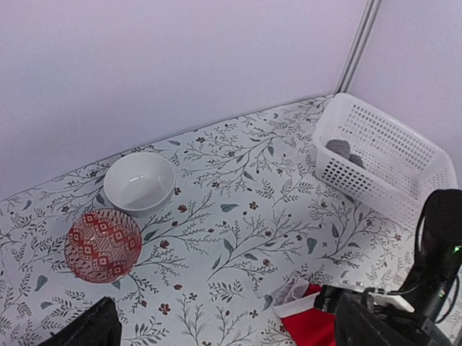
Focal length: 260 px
**Question:** Operator question: how far should I jog the arm left/right and up/down to center on the red cloth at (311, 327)?
(1) right by 12.2 centimeters, down by 24.6 centimeters
(2) left by 12.2 centimeters, down by 24.6 centimeters
(3) right by 12.2 centimeters, up by 24.6 centimeters
(4) left by 12.2 centimeters, up by 24.6 centimeters
**Answer:** 1

**Question:** Tell me the sideways distance I'd have to cover to line up with the flower-printed table cover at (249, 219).
(1) left by 3.9 centimeters
(2) right by 3.9 centimeters
**Answer:** 2

**Question:** Work out how far the red cloth is from the camera's viewpoint.
(1) 32.9 centimeters
(2) 21.8 centimeters
(3) 14.5 centimeters
**Answer:** 1

**Question:** How much further along its pointing direction must the tool tip go to reach the level of the flower-printed table cover?
(1) 76.6 centimeters
(2) 31.9 centimeters
(3) 20.6 centimeters
(4) 49.4 centimeters
**Answer:** 2

